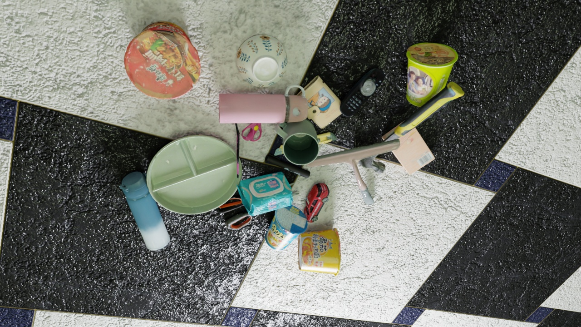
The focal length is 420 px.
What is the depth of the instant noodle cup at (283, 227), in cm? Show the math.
Endpoints: (265, 241), (302, 211)
Physical size ~ 13.3 cm
Apparent size = sqrt((302 - 265)**2 + (241 - 211)**2) = 48 px
Depth = focal length * physical size / apparent size = 420 * 13.3 / 48 = 116.4 cm
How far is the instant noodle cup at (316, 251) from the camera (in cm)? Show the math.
Endpoints: (334, 228), (334, 274)
Physical size ~ 13.6 cm
Apparent size = 274 - 228 = 46 px
Depth = focal length * physical size / apparent size = 420 * 13.6 / 46 = 124.2 cm
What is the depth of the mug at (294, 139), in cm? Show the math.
Endpoints: (293, 122), (305, 164)
Physical size ~ 10.4 cm
Apparent size = sqrt((305 - 293)**2 + (164 - 122)**2) = 44 px
Depth = focal length * physical size / apparent size = 420 * 10.4 / 44 = 99.3 cm
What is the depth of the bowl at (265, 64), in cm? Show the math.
Endpoints: (261, 34), (261, 87)
Physical size ~ 11.4 cm
Apparent size = 87 - 34 = 53 px
Depth = focal length * physical size / apparent size = 420 * 11.4 / 53 = 90.3 cm
